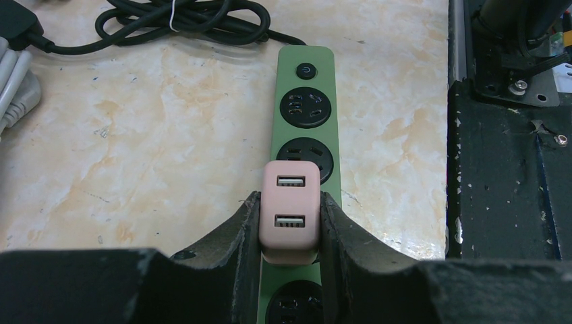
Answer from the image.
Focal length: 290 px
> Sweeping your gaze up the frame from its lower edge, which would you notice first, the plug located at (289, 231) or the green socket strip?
the plug
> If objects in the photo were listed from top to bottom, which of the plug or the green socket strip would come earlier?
the green socket strip
